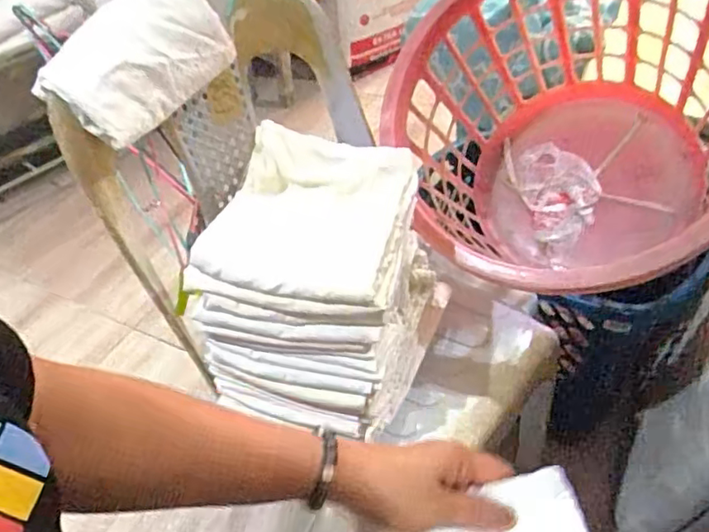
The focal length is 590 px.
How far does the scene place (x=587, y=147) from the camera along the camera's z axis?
1.038 m

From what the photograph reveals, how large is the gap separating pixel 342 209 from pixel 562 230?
19.81 inches

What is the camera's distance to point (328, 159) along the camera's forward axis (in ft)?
2.260

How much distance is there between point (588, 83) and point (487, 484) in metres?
0.790

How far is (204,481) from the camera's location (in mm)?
400

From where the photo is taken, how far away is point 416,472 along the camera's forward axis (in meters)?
0.432

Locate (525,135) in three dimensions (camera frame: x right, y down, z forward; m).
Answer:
(0.320, -0.243, 1.105)

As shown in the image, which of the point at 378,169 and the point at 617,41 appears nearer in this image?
the point at 378,169

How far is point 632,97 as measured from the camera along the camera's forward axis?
0.953m

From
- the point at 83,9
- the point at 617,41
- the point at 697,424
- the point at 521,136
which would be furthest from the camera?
the point at 83,9

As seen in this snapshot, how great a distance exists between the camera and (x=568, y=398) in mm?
1026

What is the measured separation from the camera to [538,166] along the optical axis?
102.3cm

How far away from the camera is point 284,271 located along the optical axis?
0.562m

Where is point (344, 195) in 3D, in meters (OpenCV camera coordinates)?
(-0.011, -0.079, 0.660)

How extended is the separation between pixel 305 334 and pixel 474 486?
22.0cm

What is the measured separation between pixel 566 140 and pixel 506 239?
0.218 meters

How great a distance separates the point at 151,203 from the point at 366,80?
1459 mm

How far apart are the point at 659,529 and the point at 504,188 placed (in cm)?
57.1

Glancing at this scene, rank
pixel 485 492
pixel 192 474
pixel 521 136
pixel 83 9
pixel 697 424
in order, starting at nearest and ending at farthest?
pixel 192 474 → pixel 485 492 → pixel 697 424 → pixel 521 136 → pixel 83 9

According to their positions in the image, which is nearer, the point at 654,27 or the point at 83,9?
the point at 654,27

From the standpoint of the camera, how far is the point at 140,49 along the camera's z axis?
582 millimetres

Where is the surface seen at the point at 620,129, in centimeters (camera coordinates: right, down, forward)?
(44.0, -22.7, 98.2)

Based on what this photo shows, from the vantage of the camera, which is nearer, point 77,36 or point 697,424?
point 77,36
